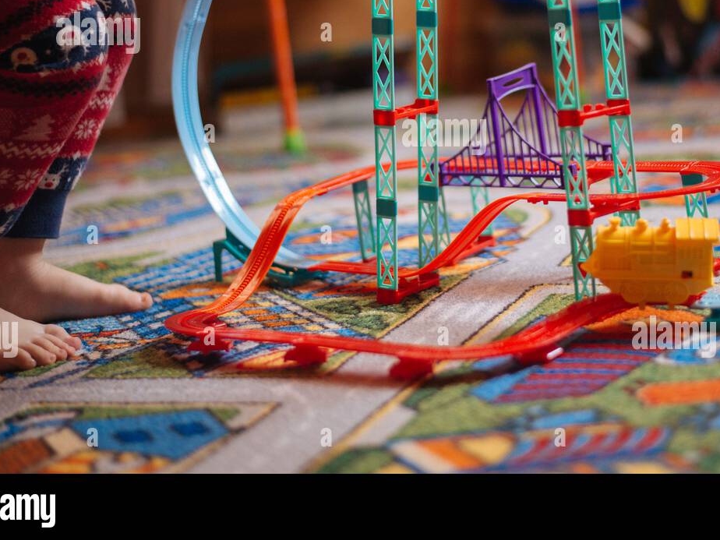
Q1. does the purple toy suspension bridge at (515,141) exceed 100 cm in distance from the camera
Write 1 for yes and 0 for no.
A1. 1

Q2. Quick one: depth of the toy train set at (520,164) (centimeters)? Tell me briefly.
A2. I'd estimate 129.4 cm.

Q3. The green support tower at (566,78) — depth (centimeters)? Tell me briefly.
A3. About 119.9 cm.

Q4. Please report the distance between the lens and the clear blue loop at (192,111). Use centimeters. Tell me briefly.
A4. Looks like 136.6 cm.

